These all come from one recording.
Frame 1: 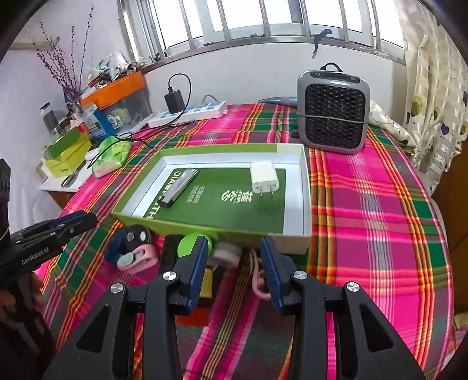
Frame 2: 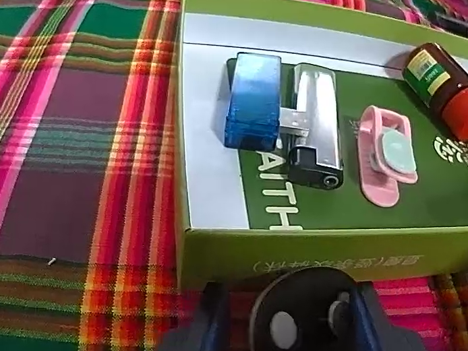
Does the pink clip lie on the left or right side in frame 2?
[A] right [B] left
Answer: A
